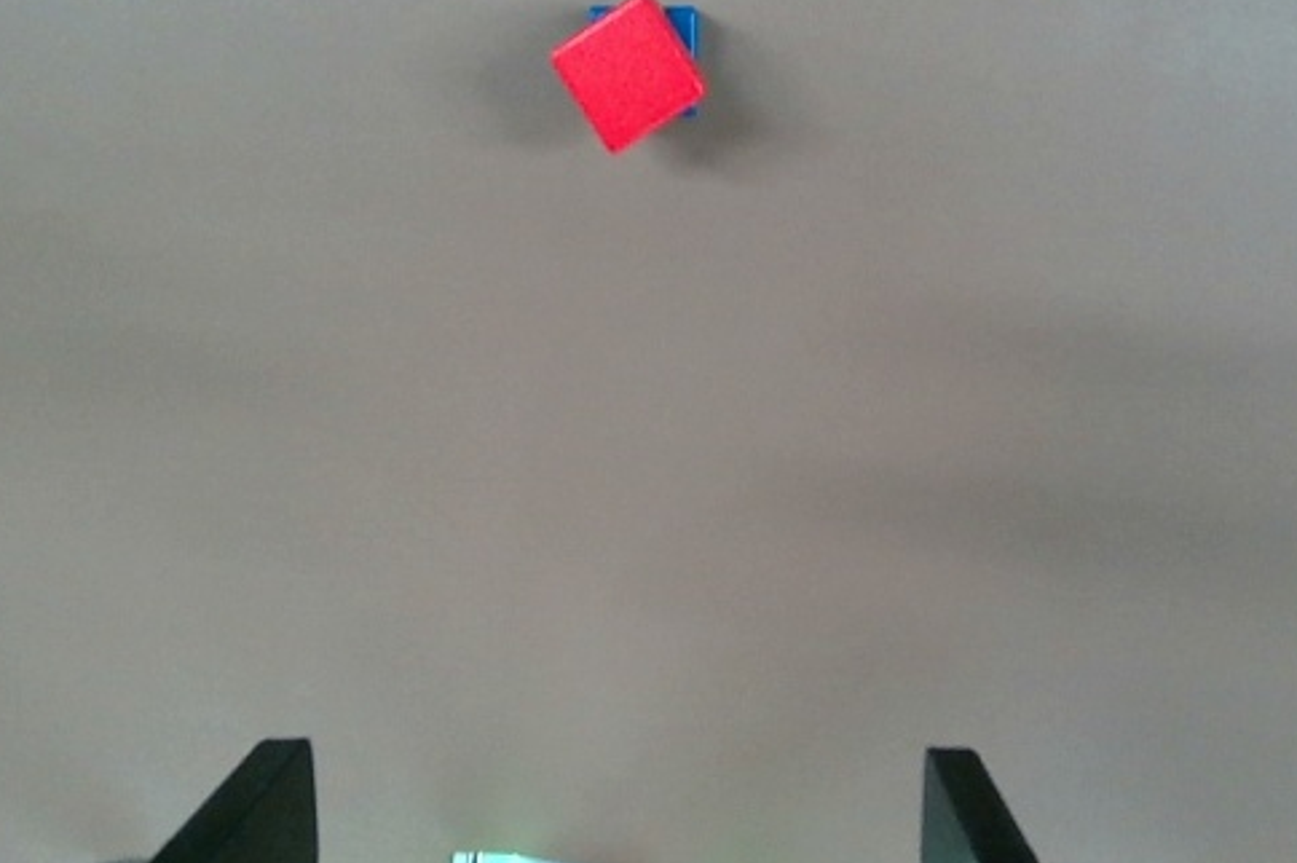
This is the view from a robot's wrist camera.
[request] Is the red block more than 0.03 meters in width? Yes or no?
[reply] yes
